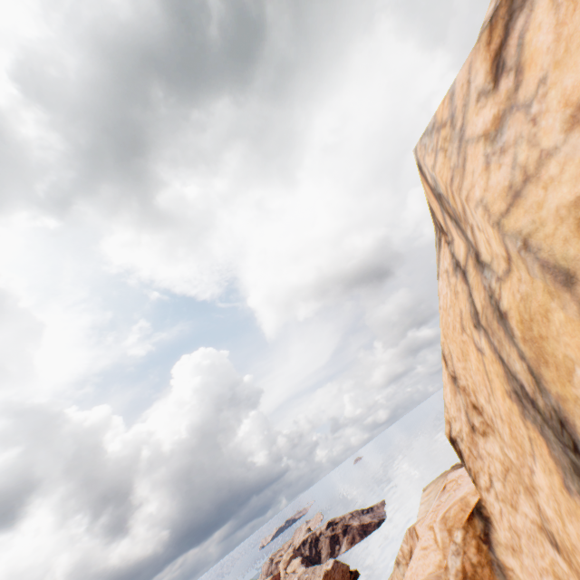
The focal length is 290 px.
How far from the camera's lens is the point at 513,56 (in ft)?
7.14

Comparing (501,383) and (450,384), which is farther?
(450,384)

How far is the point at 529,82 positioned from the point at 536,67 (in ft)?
0.30

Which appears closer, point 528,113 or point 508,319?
point 528,113

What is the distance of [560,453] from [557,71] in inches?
117

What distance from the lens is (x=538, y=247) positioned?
2039mm

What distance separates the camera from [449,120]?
336 cm

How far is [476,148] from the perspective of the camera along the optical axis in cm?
281

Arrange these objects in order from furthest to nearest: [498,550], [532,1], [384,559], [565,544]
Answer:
[384,559], [498,550], [565,544], [532,1]

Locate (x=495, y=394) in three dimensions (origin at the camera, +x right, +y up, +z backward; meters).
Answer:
(2.74, -1.40, -3.87)

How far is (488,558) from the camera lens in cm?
507

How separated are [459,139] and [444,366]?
198 inches

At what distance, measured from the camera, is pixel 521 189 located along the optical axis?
7.16 ft

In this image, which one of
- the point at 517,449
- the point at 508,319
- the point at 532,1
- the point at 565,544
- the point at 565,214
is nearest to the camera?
the point at 565,214

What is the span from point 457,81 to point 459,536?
7.60m

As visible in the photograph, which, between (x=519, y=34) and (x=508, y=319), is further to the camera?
(x=508, y=319)

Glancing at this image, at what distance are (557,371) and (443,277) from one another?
12.3ft

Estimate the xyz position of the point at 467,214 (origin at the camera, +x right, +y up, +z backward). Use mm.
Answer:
(1992, 851, -3260)

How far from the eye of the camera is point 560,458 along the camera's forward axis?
8.42ft

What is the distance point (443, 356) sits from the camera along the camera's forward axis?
6461mm

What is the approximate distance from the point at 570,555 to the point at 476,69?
500 cm

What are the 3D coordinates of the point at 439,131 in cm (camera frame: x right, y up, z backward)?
(190, 202, -370)

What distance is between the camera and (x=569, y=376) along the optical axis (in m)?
2.05
